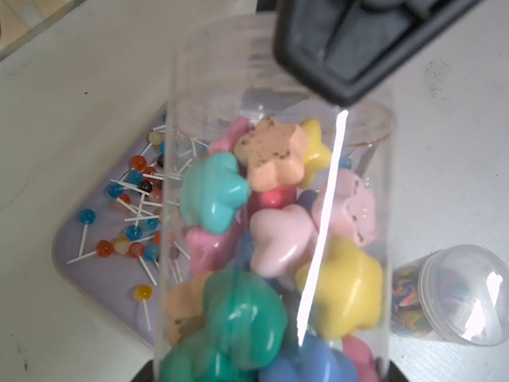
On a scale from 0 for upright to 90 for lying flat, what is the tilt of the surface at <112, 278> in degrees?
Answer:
Roughly 88°.
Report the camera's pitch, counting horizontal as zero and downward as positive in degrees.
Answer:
Roughly 67°.
